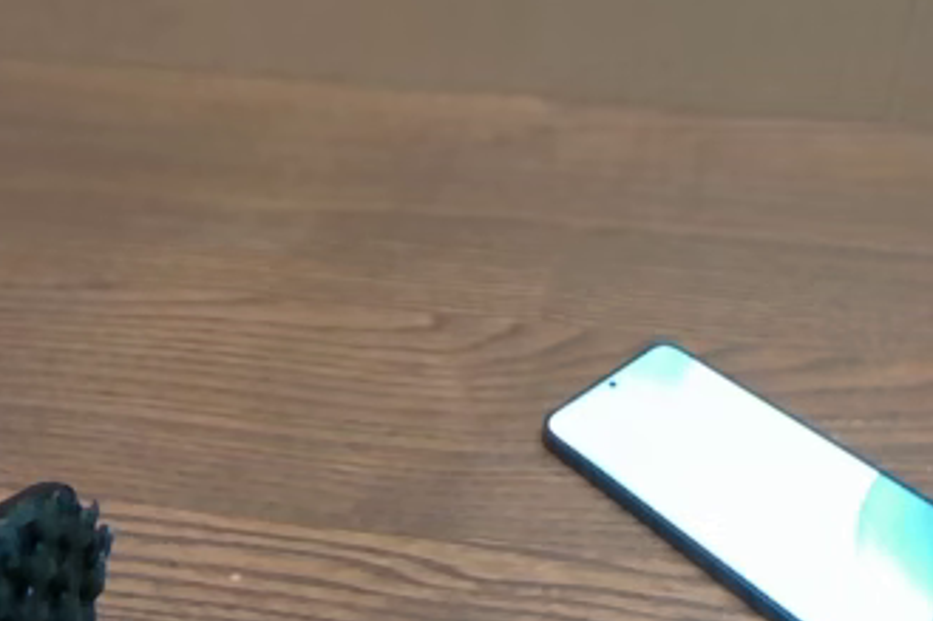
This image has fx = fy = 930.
From the tips of the fingers, how far is it to the phone?
about 236 mm

